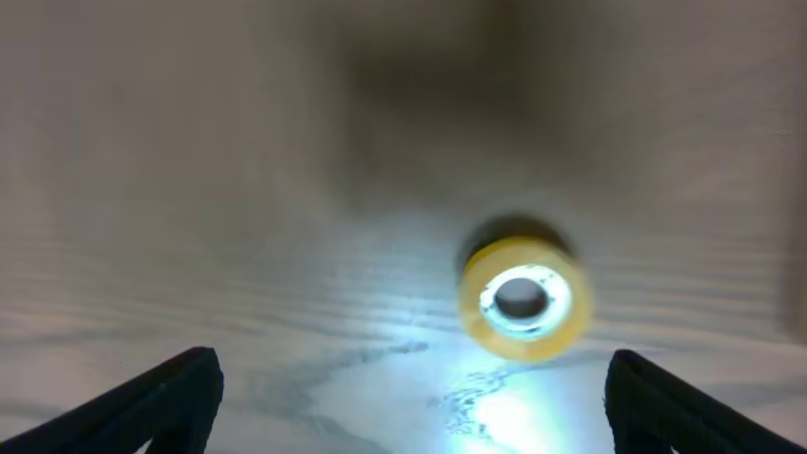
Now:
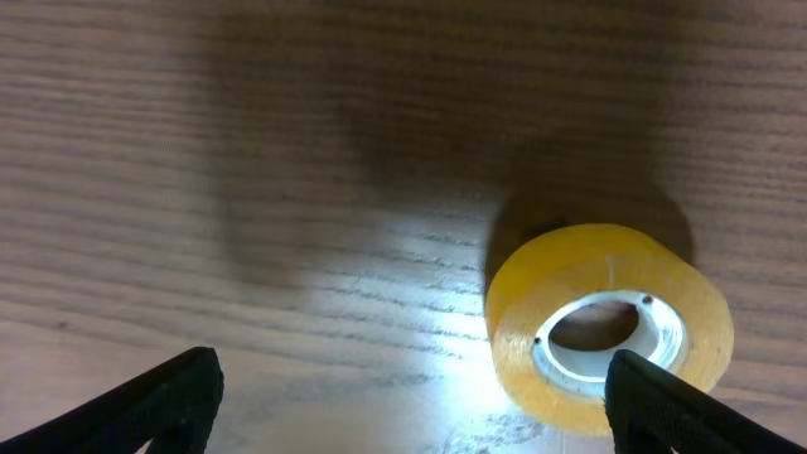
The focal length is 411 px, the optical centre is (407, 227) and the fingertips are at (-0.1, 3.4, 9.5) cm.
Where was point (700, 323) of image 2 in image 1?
[579, 293]
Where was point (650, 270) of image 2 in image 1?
[551, 258]
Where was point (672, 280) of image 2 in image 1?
[561, 266]
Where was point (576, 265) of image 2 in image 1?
[509, 252]
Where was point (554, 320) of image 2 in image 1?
[495, 287]
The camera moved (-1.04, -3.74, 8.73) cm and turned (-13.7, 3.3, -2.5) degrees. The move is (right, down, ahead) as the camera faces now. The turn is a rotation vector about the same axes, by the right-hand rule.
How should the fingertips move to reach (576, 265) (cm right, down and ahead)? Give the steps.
Same point in image 1: (509, 252)
Lens distortion: small
With the camera's turn undone = (509, 252) rotated by (13.7, -3.3, 2.5) degrees = (486, 157)
Disparity in y = 157 − 265 = -108 px
Pixels from centre = 157 − 227 = -70 px
Depth = (focal length × move down − pixels from centre × move ahead) ÷ disparity = (411 × (-3.74) − (-70) × 8.73) ÷ (-108) = (-1537.14 − (-611.1)) ÷ (-108) = -926.04 ÷ (-108) = 8.6 cm
Right of the camera = (x − centre x) × depth ÷ focal length = (576 − 407) × 8.6 ÷ 411 = 3.5 cm
Down from the camera = (y − centre y) × depth ÷ focal length = (265 − 227) × 8.6 ÷ 411 = 0.8 cm
Offset = (right, down, depth) − fingertips = (3.5, 0.8, 8.6) − (-0.1, 3.4, 9.5) = (3.6, -2.6, -0.9) cm
Would the fingertips close on that exact spot? no
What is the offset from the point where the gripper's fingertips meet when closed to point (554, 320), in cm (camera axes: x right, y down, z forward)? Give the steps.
Same point in image 1: (495, 287)
Lens distortion: small
With the camera's turn undone = (495, 287) rotated by (13.7, -3.3, 2.5) degrees = (469, 191)
Disparity in y = 191 − 320 = -129 px
Pixels from centre = 191 − 227 = -36 px
Depth = (focal length × move down − pixels from centre × move ahead) ÷ disparity = (411 × (-3.74) − (-36) × 8.73) ÷ (-129) = (-1537.14 − (-314.28)) ÷ (-129) = -1222.86 ÷ (-129) = 9.5 cm
Right of the camera = (x − centre x) × depth ÷ focal length = (554 − 407) × 9.5 ÷ 411 = 3.4 cm
Down from the camera = (y − centre y) × depth ÷ focal length = (320 − 227) × 9.5 ÷ 411 = 2.1 cm
Offset = (right, down, depth) − fingertips = (3.4, 2.1, 9.5) − (-0.1, 3.4, 9.5) = (3.5, -1.3, 0.0) cm
Would the fingertips close on that exact spot? maybe
